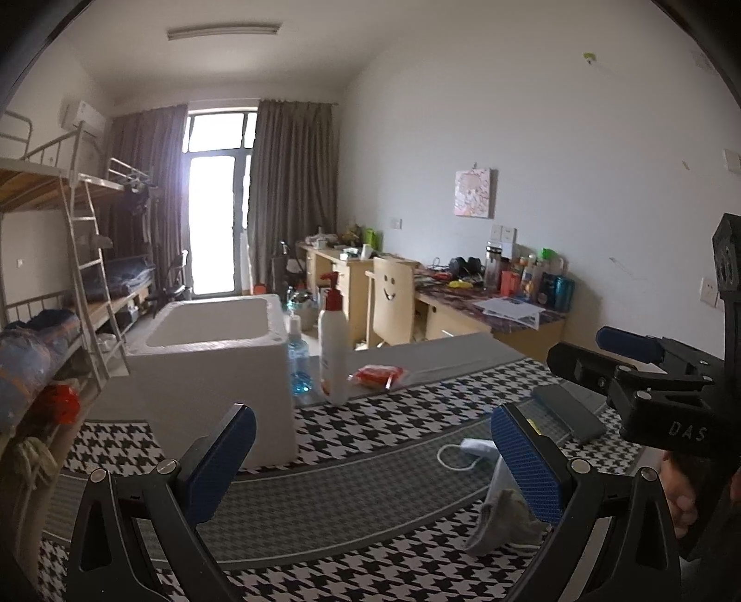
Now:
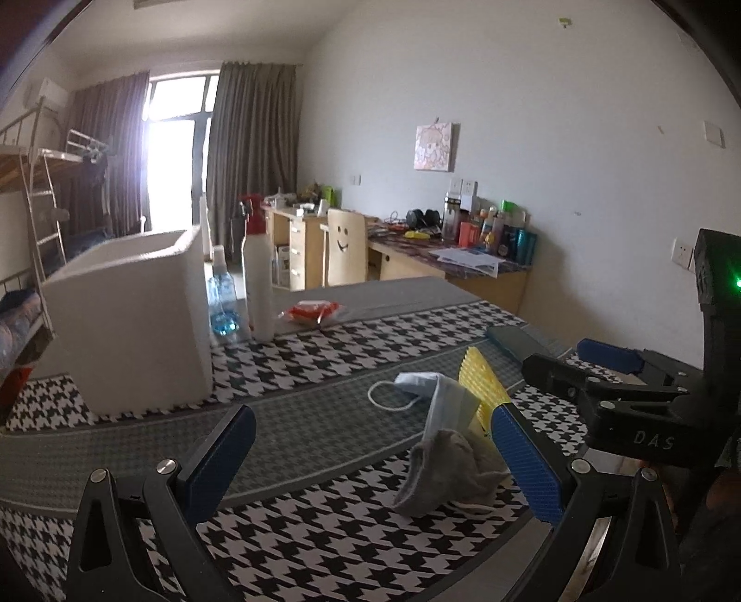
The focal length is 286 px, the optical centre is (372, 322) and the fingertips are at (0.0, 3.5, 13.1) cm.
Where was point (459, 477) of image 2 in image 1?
[516, 525]
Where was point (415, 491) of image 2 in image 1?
[483, 537]
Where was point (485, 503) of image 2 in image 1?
[533, 543]
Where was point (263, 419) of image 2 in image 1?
[349, 480]
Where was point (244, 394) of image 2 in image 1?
[328, 457]
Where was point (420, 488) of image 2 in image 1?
[487, 535]
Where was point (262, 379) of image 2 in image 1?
[343, 443]
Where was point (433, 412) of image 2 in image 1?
[497, 476]
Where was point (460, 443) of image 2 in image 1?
[519, 500]
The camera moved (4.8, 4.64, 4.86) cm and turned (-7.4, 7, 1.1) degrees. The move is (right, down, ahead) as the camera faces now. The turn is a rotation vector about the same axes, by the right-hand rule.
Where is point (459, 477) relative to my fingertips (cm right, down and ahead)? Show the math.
In image 1: (516, 525)
Lens distortion: too large to triangulate
Estimated depth ≈ 17.5 cm
Right of the camera ≈ 6.2 cm
Down from the camera ≈ 11.0 cm
From the fingertips = (right, down, depth) - fingertips = (6.2, 11.0, 17.5) - (0.0, 3.5, 13.1) = (6.2, 7.5, 4.4) cm
Would closing now pinch that exact spot? no
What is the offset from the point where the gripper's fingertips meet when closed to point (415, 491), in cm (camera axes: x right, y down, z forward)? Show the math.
In image 1: (483, 537)
Lens distortion: too large to triangulate
Estimated depth ≈ 17.3 cm
Right of the camera ≈ 3.0 cm
Down from the camera ≈ 11.8 cm
From the fingertips = (right, down, depth) - fingertips = (3.0, 11.8, 17.3) - (0.0, 3.5, 13.1) = (3.0, 8.3, 4.2) cm
Would closing now pinch that exact spot? no
